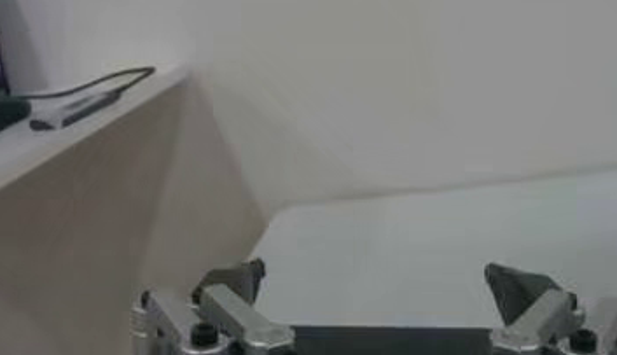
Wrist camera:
Question: Any idea how far pixel [327, 105] is from pixel [418, 261]? Report lengths in centimetres.
Answer: Best guess: 23.4 cm.

Question: Would you say pixel [327, 105] is behind pixel [418, 261], depth-wise, from the camera's view? True or false?
Answer: True

Question: Camera distance of pixel [415, 97]? Report lengths in centimetres.
Answer: 67.3 cm, roughly.

Question: How far away from the viewer does pixel [362, 156] sit? Report lengths in centimetres.
Answer: That's 71.9 cm.

Question: How far away does pixel [533, 79] sit from the point where this was shot? Report lengths in centimetres.
Answer: Its depth is about 62.9 cm.

Question: How far away does pixel [472, 151] sit from the point where this was shot? Report lengths in centimetres.
Answer: 67.7 cm.

Question: Depth of pixel [598, 170] from the viewer? Report lengths in centimetres.
Answer: The camera is 64.0 cm from pixel [598, 170].

Question: Now find how far pixel [362, 156] is from pixel [472, 151]. Report lengths in centimetres.
Answer: Estimated: 13.6 cm.

